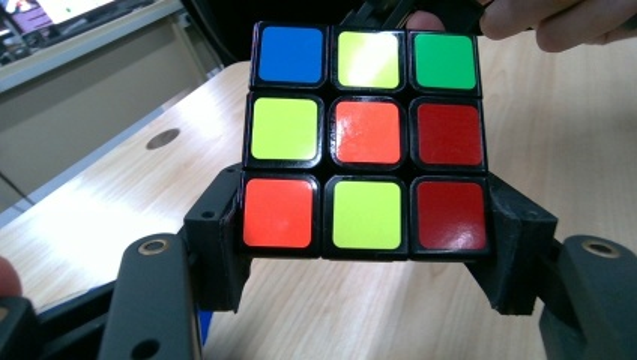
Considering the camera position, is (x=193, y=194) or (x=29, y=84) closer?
(x=193, y=194)

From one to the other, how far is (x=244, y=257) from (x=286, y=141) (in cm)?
3.2

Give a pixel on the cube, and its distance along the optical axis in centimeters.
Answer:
(365,140), 8.2 centimeters

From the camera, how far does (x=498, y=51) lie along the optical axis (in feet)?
1.18

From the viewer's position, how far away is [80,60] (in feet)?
4.38

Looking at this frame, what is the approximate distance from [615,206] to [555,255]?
0.514 feet

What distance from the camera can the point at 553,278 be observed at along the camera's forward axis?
0.07 m

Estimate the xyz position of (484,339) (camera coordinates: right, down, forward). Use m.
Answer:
(0.076, 0.073, 0.148)

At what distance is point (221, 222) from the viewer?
0.07 meters

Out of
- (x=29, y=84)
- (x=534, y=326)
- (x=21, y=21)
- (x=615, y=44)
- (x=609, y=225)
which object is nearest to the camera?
(x=534, y=326)

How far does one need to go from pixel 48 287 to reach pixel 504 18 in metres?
0.37

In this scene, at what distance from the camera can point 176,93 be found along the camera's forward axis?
5.657ft

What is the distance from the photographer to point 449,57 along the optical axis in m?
0.09

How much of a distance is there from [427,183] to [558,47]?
12.7cm

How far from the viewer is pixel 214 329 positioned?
0.633 feet

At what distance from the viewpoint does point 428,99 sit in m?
0.09

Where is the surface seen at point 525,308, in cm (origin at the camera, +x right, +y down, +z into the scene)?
(4.7, 2.9, 7.3)

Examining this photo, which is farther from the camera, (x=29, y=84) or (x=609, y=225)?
(x=29, y=84)
